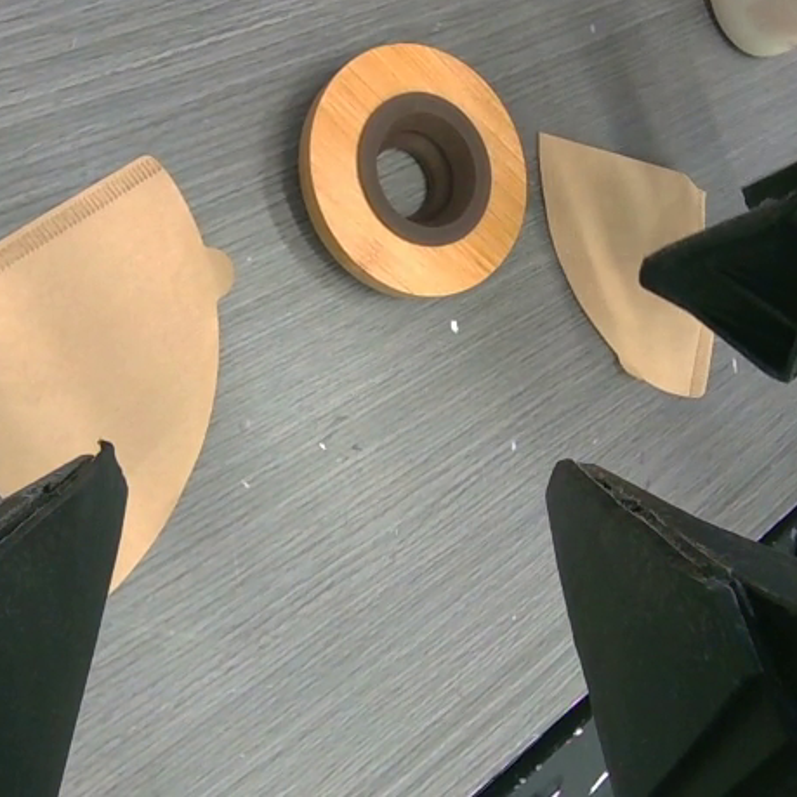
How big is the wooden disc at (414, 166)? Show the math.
Physical size ≈ 9.9 cm
Edge pixels: (414, 44), (414, 296)
Size in the image = 296 - 44 = 252 px
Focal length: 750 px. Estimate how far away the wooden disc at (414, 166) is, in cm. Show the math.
Distance = focal length × physical size / size in the image = 750 × 9.9 / 252 = 29.5 cm
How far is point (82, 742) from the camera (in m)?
0.26
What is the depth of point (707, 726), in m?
0.09
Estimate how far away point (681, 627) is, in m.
0.09
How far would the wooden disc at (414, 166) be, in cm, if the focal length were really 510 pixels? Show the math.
Distance = focal length × physical size / size in the image = 510 × 9.9 / 252 = 20.0 cm
